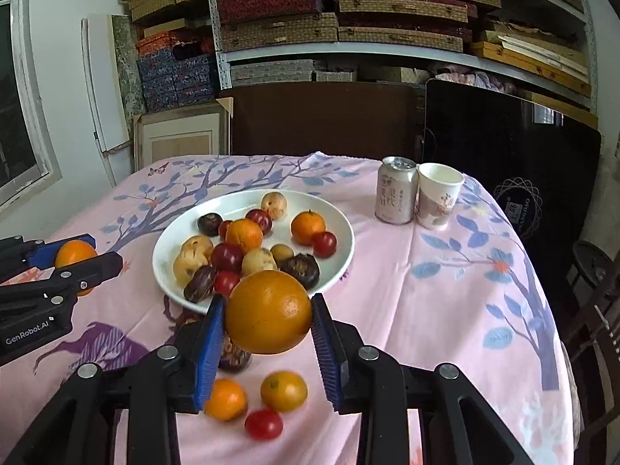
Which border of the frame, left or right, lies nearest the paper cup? right
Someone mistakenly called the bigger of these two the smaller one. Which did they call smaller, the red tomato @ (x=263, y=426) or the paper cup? the paper cup
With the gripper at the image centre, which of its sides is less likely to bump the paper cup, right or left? left
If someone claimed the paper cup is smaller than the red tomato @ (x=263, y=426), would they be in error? yes
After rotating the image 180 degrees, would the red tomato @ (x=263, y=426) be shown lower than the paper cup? no
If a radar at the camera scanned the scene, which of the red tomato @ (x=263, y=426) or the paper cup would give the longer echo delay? the paper cup
